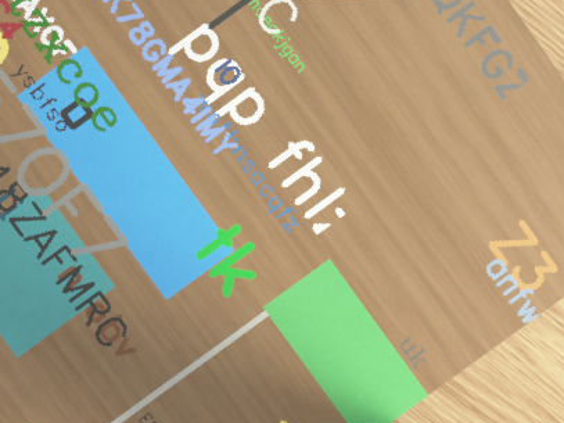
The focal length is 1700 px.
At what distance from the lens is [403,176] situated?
0.775 m

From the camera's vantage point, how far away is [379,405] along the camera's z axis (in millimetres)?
782

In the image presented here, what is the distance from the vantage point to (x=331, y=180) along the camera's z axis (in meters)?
0.772

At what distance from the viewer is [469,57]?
0.774m

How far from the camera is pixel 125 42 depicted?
75.9cm
